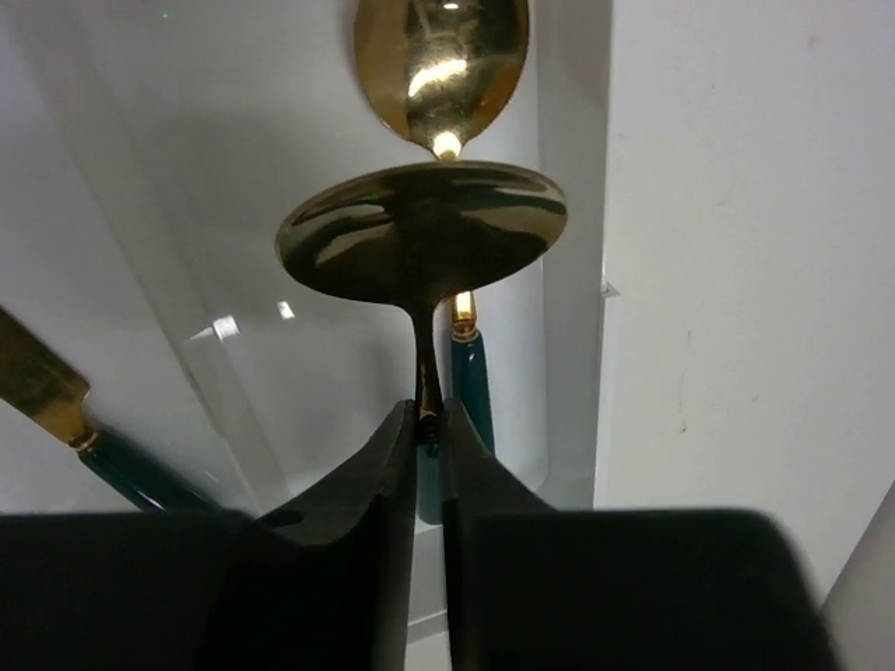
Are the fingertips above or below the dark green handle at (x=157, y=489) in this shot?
above
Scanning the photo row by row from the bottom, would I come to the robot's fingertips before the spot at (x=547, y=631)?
no
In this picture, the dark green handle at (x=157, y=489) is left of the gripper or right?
left
